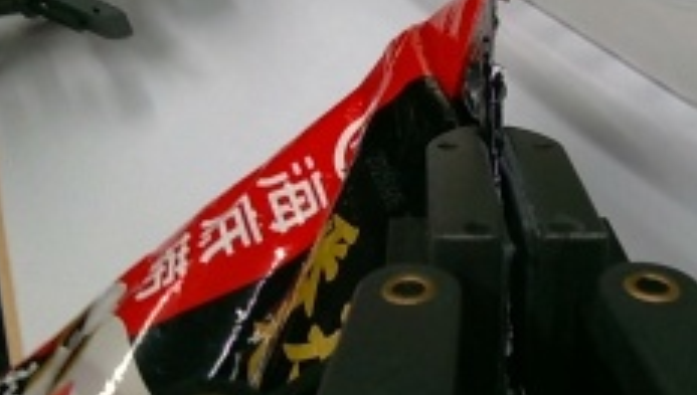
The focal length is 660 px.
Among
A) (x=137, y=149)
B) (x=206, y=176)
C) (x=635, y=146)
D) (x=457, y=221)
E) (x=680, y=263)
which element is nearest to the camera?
(x=457, y=221)

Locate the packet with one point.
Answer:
(297, 212)

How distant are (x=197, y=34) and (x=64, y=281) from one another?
0.146 m

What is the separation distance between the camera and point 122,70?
1.224 ft

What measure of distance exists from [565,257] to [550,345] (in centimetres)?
1.1

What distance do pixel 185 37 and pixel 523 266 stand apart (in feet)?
1.057

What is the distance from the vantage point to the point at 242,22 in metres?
0.351

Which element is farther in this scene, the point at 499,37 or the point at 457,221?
the point at 499,37

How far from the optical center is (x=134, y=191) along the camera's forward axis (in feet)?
0.999

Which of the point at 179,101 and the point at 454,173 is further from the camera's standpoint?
the point at 179,101

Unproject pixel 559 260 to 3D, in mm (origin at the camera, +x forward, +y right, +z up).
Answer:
(74, 24, -7)

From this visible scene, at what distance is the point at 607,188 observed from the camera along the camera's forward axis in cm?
19.7

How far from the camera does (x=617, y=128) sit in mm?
208

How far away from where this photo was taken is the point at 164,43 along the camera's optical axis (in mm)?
372

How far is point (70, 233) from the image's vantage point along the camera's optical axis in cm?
30.6

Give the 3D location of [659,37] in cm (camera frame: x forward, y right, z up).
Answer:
(18.1, 9.2, 4.7)

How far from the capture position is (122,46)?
38.8cm

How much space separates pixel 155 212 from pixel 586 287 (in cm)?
24.1
